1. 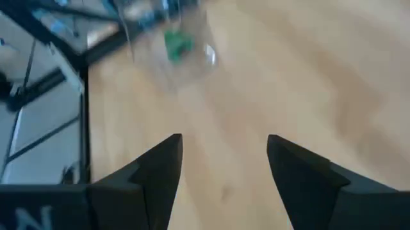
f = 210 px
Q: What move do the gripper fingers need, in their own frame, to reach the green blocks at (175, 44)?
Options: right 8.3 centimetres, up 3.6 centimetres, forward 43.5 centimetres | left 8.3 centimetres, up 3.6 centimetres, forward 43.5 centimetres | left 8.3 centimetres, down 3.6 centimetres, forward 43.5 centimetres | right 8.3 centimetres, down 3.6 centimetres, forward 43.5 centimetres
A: left 8.3 centimetres, up 3.6 centimetres, forward 43.5 centimetres
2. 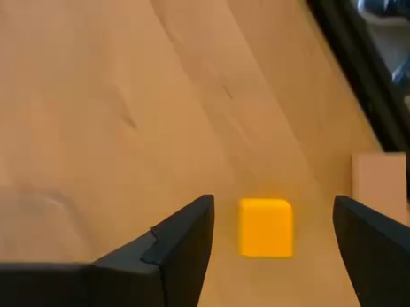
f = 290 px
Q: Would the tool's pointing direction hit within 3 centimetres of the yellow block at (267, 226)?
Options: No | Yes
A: No
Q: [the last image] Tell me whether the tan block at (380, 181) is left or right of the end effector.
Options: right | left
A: right
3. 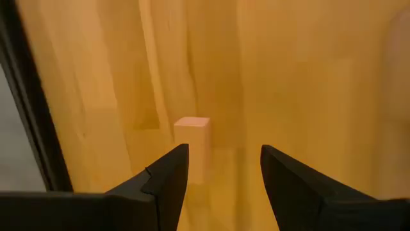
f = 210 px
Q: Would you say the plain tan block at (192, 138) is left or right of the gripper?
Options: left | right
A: left
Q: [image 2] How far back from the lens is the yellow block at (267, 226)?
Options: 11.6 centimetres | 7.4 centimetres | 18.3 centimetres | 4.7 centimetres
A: 18.3 centimetres
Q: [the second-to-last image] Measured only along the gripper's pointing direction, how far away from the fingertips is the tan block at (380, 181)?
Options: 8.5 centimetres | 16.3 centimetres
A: 8.5 centimetres
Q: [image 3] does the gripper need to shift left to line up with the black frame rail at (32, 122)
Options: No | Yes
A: Yes
